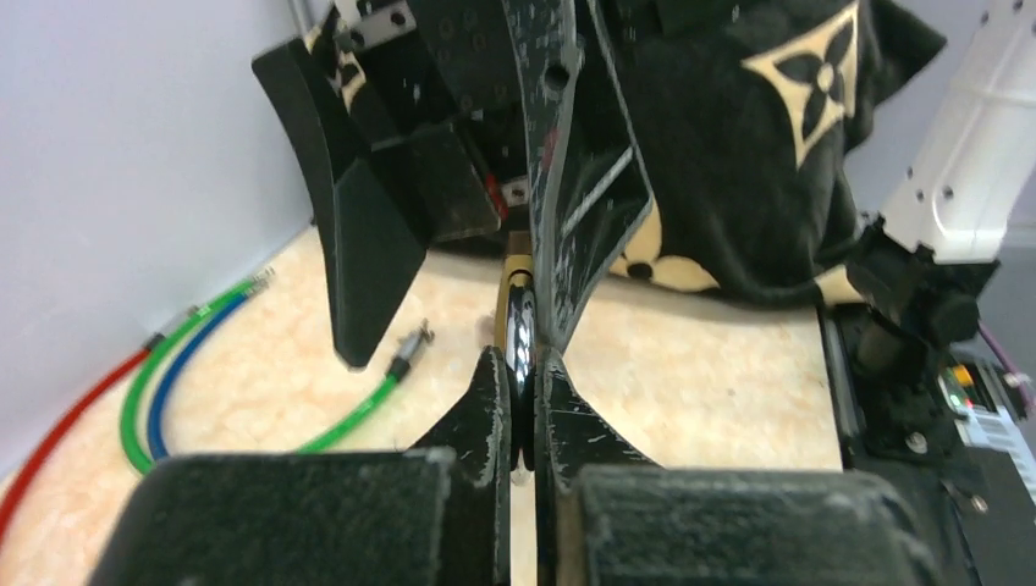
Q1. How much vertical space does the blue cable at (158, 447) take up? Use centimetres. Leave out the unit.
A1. 1.9

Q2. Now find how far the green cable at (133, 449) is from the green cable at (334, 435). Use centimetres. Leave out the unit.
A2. 18.9

